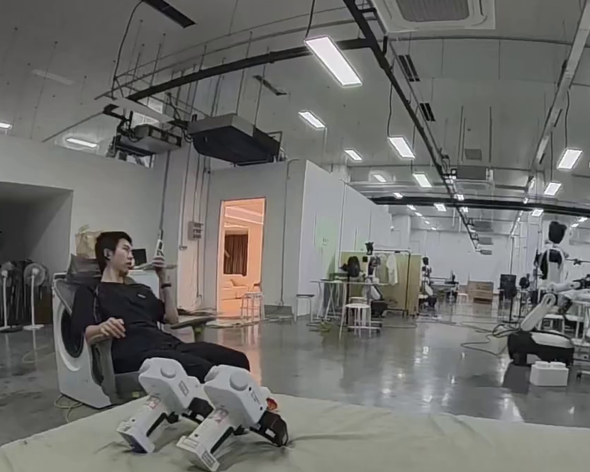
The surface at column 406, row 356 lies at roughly 404cm from the camera.
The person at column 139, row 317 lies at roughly 181cm from the camera.
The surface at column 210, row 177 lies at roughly 808cm from the camera.
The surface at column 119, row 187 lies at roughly 729cm from the camera.
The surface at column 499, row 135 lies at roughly 705cm from the camera.
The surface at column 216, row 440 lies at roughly 68cm from the camera.
